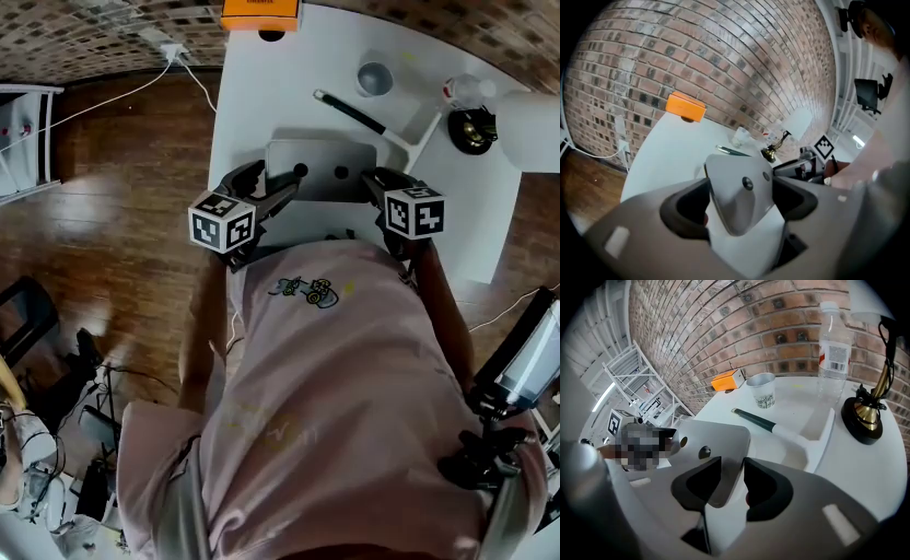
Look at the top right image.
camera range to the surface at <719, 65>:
353 millimeters
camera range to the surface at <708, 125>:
427 millimeters
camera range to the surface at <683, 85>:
344 millimeters
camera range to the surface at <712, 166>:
103 millimeters
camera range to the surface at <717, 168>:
104 millimeters
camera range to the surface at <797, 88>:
667 millimeters
